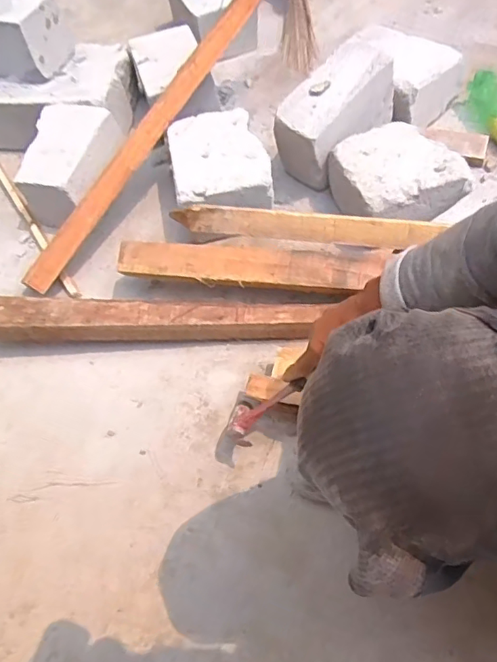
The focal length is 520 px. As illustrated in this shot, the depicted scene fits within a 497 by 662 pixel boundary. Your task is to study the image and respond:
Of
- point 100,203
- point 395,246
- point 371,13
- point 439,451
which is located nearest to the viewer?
point 439,451

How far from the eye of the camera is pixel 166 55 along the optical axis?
1.128 meters

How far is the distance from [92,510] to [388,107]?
81.7 cm

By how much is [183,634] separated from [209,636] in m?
0.031

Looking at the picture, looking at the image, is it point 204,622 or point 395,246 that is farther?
point 395,246

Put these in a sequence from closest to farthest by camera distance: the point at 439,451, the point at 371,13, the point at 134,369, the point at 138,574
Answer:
1. the point at 439,451
2. the point at 138,574
3. the point at 134,369
4. the point at 371,13

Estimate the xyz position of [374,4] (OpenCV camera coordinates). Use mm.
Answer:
(312, -772, 1356)

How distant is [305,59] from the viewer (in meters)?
1.236

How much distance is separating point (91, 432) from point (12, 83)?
764 mm

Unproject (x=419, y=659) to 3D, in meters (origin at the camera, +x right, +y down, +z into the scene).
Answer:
(0.187, 0.362, 0.516)

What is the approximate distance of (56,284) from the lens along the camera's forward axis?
94.7cm

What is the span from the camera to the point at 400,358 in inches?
9.44

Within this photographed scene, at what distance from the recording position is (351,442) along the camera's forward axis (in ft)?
0.758

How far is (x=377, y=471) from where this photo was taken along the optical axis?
218 mm

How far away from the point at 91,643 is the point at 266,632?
0.205 meters

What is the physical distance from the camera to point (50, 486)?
72.5 centimetres

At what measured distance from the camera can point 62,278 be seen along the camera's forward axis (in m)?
0.949

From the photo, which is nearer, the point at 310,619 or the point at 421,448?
the point at 421,448

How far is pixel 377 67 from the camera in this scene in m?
0.886

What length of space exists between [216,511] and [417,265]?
0.404 meters

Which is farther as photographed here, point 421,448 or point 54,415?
point 54,415

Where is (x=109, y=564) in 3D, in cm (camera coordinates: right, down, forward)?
(-17.3, 29.6, 64.9)

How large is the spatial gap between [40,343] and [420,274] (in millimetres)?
632
